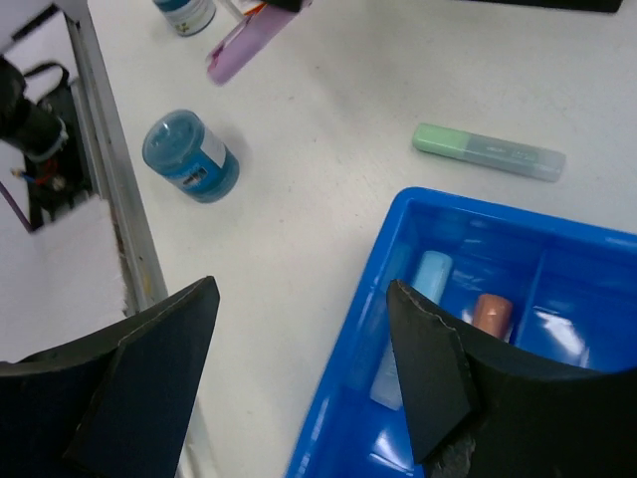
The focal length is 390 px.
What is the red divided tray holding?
The tray is blue; it holds cylindrical objects.
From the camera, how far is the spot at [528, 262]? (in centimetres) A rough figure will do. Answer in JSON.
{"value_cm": 25}
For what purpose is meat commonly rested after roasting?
Meat is rested so that it retains more of its juices when it is carved.
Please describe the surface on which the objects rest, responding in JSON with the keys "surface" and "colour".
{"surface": "tabletop", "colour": "off-white"}
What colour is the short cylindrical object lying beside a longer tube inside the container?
The short cylindrical object is reddish brown.
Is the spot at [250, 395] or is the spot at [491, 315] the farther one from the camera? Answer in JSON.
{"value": "spot at [250, 395]"}
